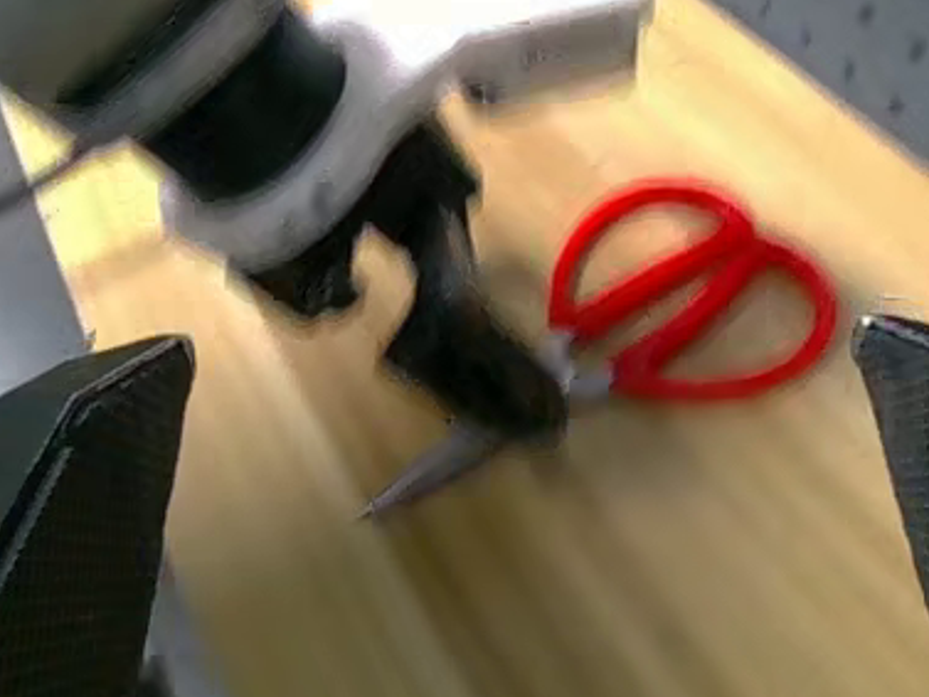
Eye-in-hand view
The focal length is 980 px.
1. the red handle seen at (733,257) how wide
8.7 centimeters
